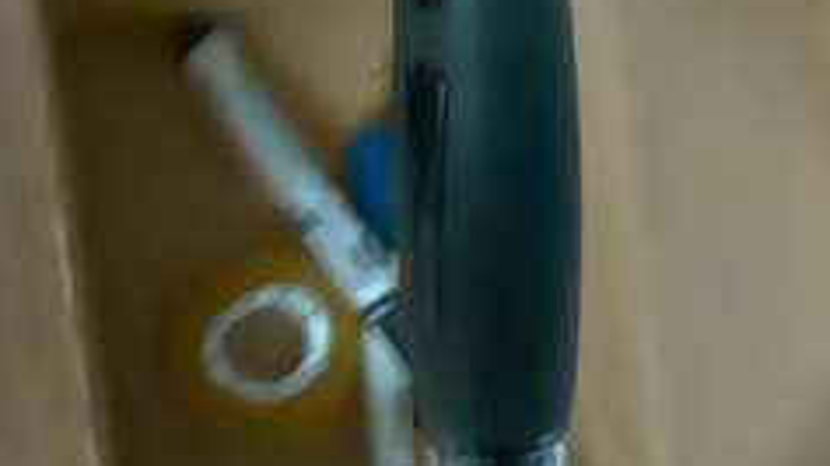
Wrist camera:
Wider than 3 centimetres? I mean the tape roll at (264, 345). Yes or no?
yes
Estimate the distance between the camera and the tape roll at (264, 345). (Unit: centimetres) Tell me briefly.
35.6 centimetres, roughly.
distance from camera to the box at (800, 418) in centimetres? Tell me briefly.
Around 33.6 centimetres.
